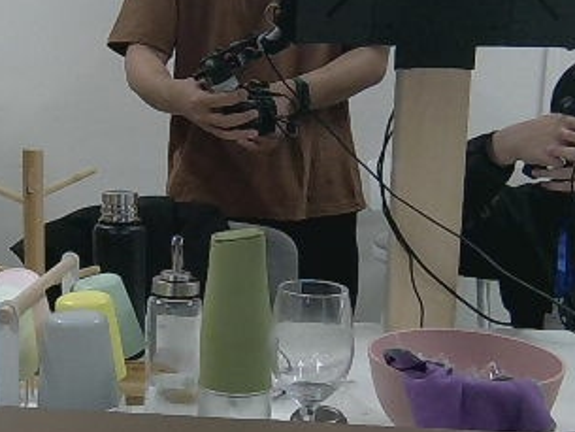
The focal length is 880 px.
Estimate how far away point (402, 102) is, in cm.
124.2
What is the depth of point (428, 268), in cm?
126.9
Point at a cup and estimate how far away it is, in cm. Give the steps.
Location: (76, 336)
Edge pixels: (42, 358), (114, 358)
Size in pixels = 114 - 42 = 72 px
Real size ≈ 6.4 cm
Distance = focal length × real size / size in pixels = 880 × 6.4 / 72 = 78.2 cm
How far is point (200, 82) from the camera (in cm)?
155.7
